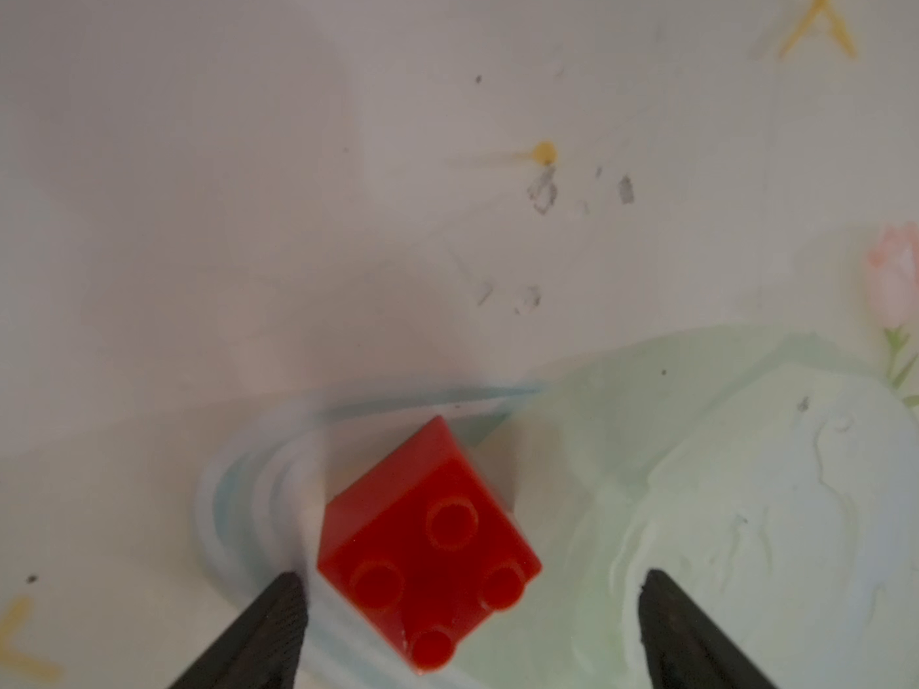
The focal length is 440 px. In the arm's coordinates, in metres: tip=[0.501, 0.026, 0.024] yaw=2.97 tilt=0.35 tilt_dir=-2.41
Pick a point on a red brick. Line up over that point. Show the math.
Red brick: at (426, 548)
Going straight down, the gripper lands at: (477, 599)
Gap right in the image ≈ -0.011 m
Gap up in the image ≈ 0.015 m
Image right, in the arm's axes = (cos(yaw), sin(yaw)) = (cos(2.97), sin(2.97)) = (-0.985, 0.171)
Image up, in the arm's axes = (-sin(yaw), cos(yaw)) = (-0.171, -0.985)
Move = gap right × image right + gap up × image up = -0.011 × (-0.985, 0.171) + 0.015 × (-0.171, -0.985) = (0.008, -0.017) m
Goal = tip + move = (0.501, 0.026) + (0.008, -0.017) = (0.509, 0.009) m
Length of the move = √(0.008² + (-0.017)²) = 0.019 m
Lined up to begin with (within 0.02 m)? 0.019 < 0.02, so yes
